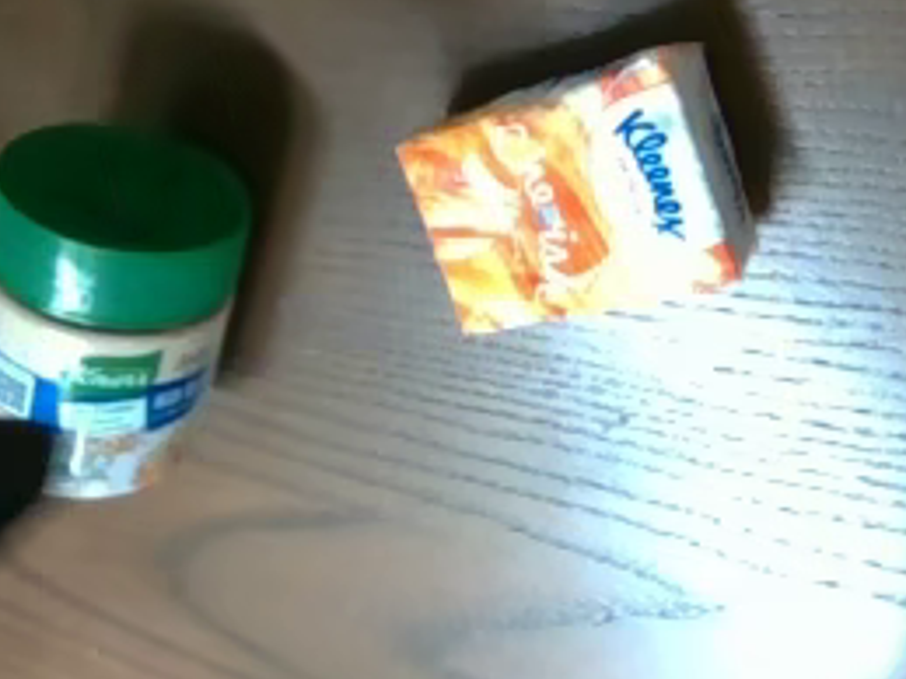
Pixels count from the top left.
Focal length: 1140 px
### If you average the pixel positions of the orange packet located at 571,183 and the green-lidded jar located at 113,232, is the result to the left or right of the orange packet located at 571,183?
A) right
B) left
B

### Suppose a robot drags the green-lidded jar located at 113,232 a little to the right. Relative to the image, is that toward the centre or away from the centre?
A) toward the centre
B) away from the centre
A

